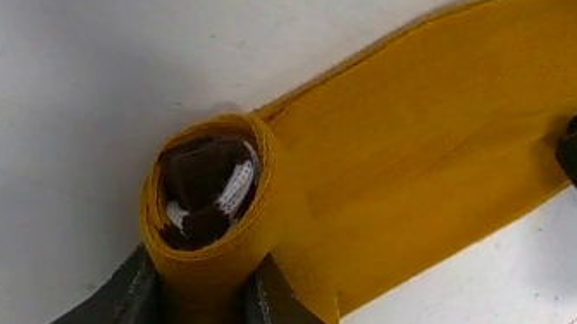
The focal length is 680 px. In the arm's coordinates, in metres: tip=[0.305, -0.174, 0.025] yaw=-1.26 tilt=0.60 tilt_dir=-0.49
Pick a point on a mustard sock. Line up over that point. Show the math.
Mustard sock: pixel (402, 157)
Where the gripper would land: (206, 260)
Offset right in the image ≈ 0.060 m
Offset up in the image ≈ 0.009 m
Image right, in the arm's axes = (cos(yaw), sin(yaw)) = (cos(-1.26), sin(-1.26)) = (0.306, -0.952)
Image up, in the arm's axes = (-sin(yaw), cos(yaw)) = (0.952, 0.306)
Move = offset right × image right + offset up × image up = 0.060 × (0.306, -0.952) + 0.009 × (0.952, 0.306) = (0.027, -0.054) m
New position = tip + move = (0.305, -0.174) + (0.027, -0.054) = (0.332, -0.228) m
Length of the move = √(0.027² + (-0.054)²) = 0.060 m
Lined up already (within 0.02 m)? 0.060 ≥ 0.02, so no
